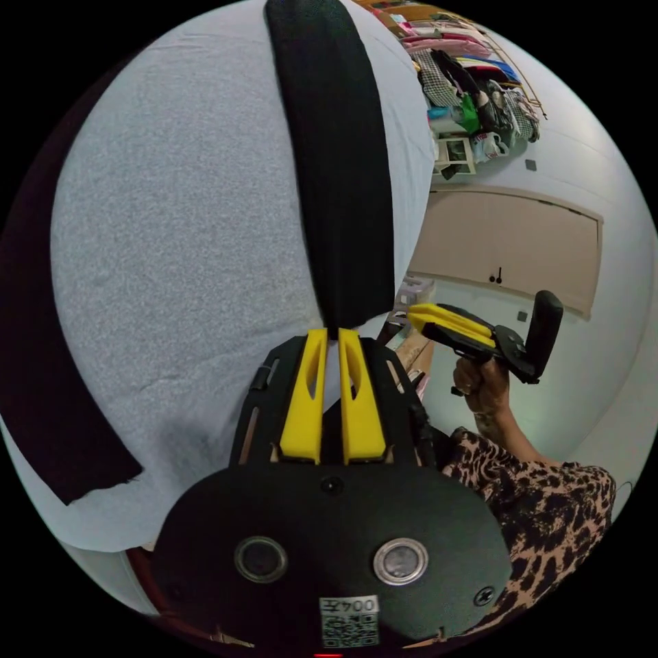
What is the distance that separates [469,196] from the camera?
1430mm

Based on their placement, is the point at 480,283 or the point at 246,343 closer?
the point at 246,343

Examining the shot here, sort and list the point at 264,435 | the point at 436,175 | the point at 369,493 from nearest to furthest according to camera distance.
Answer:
the point at 369,493, the point at 264,435, the point at 436,175

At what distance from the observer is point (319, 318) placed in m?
0.18

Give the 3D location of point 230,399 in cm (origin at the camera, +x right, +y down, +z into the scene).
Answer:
(-8.0, 5.0, 13.5)

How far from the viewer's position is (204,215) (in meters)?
0.09

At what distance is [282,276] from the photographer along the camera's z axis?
0.464 feet

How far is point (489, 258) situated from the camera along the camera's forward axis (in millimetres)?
1607

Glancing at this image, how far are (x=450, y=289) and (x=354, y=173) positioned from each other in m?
2.46

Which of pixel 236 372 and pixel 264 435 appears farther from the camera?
pixel 236 372

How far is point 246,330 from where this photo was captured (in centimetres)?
13.1

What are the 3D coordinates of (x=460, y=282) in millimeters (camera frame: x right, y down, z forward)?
(1560, -649, 1981)

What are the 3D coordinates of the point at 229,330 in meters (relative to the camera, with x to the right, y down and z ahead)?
(-0.070, -0.004, 0.123)

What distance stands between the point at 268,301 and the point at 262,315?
0.01 m

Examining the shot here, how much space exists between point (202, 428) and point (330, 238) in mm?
191

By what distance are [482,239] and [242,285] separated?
245.6 cm

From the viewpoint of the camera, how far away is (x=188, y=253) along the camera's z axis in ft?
0.29

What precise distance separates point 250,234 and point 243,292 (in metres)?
0.04

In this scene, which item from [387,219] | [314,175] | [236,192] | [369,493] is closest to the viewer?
[369,493]

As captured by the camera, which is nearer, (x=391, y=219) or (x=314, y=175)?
(x=314, y=175)

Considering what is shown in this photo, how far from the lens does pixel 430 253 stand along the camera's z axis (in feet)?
6.74

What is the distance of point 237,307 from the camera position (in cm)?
12.2

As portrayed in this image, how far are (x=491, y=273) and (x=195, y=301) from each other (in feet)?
8.31
